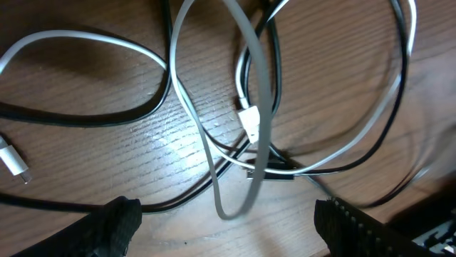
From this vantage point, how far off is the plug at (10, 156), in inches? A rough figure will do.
5 inches.
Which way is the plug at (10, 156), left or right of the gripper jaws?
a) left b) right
a
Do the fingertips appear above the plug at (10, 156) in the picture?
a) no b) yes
a
